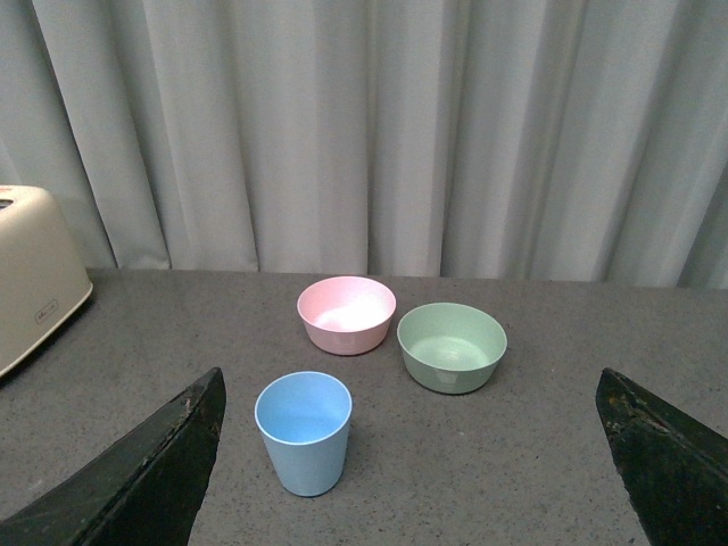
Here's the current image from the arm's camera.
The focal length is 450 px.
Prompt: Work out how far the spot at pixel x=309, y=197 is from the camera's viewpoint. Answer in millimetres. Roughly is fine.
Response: It's roughly 628 mm from the lens.

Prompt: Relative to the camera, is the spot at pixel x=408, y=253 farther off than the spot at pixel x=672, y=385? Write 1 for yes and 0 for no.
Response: 1

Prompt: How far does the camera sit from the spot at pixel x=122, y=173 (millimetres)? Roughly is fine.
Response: Approximately 598 mm.

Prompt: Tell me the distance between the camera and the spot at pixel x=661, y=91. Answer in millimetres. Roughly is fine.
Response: Depth: 559 mm.

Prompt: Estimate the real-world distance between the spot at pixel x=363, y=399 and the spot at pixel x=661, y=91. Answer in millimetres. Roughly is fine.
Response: 524 mm

